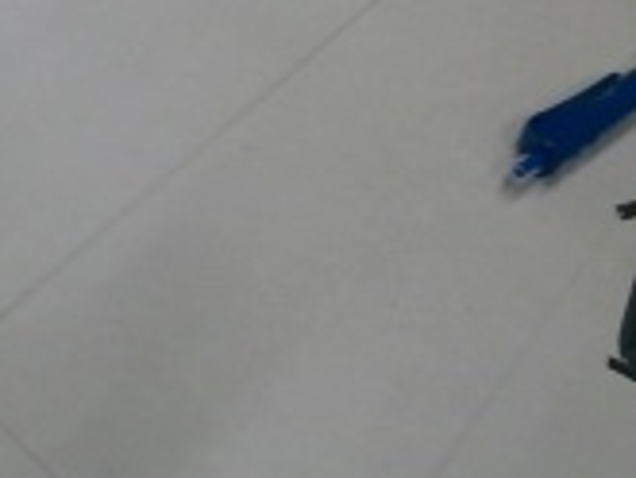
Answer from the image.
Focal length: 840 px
distance from camera to the spot at <568, 171>?
a: 19.0 inches
b: 9.7 inches
b
distance from camera to the spot at <32, 449>?
a: 6.4 inches
b: 11.5 inches
c: 37.7 inches
d: 20.8 inches
a
distance from camera to the spot at <252, 98>?
a: 8.9 inches
b: 4.7 inches
a
distance from camera to the spot at <275, 356>?
a: 13.2 inches
b: 7.5 inches
c: 2.4 inches
d: 4.2 inches
b
distance from camera to the spot at <67, 82>?
a: 4.3 inches
b: 16.3 inches
c: 8.3 inches
d: 31.8 inches
c
distance from camera to the spot at <387, 418>?
a: 16.0 inches
b: 1.6 inches
c: 7.5 inches
d: 3.5 inches
c
Distance of the spot at <275, 356> relative to the spot at <387, 418>?
a: 1.1 inches
b: 0.6 inches
c: 1.9 inches
a
